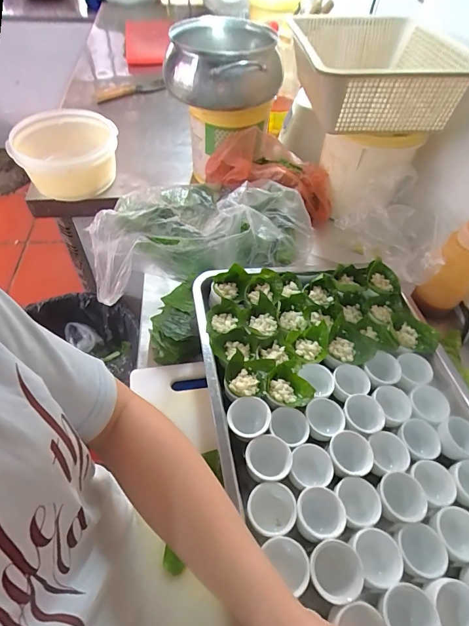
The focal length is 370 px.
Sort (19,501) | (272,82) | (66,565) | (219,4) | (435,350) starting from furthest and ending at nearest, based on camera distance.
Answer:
(219,4) > (272,82) > (435,350) > (66,565) > (19,501)

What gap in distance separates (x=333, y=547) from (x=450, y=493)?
0.538 feet

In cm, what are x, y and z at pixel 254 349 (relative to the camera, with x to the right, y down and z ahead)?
(2.8, 5.1, 51.4)

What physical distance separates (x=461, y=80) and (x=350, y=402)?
18.69 inches

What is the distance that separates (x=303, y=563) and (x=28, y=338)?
1.058 feet

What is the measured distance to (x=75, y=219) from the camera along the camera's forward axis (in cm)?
91.8

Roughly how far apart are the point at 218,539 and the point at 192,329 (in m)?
0.316

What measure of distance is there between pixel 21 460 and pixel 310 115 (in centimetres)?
83.1

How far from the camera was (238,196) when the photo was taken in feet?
1.921

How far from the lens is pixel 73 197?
82.3cm

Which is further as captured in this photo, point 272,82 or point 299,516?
point 272,82

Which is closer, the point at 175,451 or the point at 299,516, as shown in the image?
the point at 175,451

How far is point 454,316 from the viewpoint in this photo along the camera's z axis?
25.47 inches

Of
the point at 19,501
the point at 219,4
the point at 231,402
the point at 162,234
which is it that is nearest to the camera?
the point at 19,501

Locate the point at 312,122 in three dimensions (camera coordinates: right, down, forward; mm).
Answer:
(169, -415, 811)

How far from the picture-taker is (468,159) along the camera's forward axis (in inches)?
26.32

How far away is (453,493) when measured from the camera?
429 millimetres

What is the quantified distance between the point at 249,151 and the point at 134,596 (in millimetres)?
725

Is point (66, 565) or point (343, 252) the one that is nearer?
point (66, 565)

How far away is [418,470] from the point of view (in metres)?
0.474

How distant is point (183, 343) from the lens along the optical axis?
1.685 feet

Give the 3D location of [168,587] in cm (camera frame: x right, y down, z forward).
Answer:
(-6.7, 27.5, 37.1)

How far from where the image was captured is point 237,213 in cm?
60.2
